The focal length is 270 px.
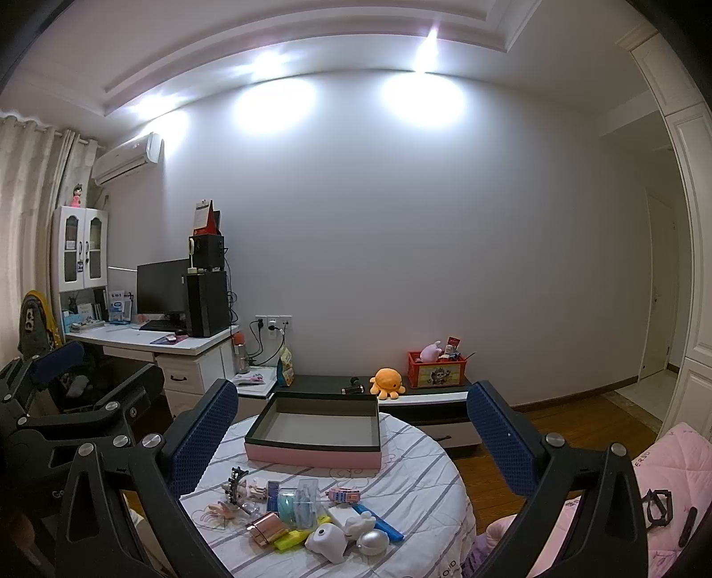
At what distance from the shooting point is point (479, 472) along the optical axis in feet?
3.895

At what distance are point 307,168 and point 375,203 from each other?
48.8 centimetres

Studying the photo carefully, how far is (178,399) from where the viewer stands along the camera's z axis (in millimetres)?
1232

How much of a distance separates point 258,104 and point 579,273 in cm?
269.3

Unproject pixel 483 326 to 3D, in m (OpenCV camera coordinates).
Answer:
(0.871, 0.142, 1.643)

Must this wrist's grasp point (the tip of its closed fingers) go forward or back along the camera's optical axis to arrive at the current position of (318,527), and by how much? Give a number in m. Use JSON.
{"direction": "forward", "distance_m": 0.160}

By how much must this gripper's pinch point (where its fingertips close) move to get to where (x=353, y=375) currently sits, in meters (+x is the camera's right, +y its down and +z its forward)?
(0.018, 0.415, 1.590)

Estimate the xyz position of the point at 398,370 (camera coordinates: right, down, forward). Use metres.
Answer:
(0.306, 0.420, 1.702)

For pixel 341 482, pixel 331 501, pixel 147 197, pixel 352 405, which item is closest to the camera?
pixel 331 501

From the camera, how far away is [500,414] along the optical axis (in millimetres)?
89

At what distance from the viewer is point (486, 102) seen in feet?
4.625

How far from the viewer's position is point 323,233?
1.610 meters

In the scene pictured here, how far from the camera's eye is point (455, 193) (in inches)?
60.49

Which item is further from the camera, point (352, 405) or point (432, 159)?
point (432, 159)

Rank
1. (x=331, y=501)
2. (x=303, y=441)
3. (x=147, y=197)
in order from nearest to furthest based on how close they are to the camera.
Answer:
(x=331, y=501)
(x=303, y=441)
(x=147, y=197)

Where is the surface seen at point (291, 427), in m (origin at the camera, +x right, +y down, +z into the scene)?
(-0.146, 0.305, 0.625)

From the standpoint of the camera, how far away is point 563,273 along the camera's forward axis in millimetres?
1558

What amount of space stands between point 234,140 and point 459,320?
1.955m

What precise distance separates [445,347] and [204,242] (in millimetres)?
1590

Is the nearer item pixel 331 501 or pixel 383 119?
pixel 331 501

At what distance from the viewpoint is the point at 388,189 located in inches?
61.20

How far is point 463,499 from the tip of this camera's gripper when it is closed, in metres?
0.442

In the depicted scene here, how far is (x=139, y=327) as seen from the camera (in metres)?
1.590

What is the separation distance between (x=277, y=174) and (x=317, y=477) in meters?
1.668

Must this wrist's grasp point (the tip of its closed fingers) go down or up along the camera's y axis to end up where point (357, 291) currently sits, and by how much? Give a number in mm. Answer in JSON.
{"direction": "up", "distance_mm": 119}

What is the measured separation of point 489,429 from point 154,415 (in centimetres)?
239.5

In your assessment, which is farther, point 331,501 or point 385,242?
point 385,242
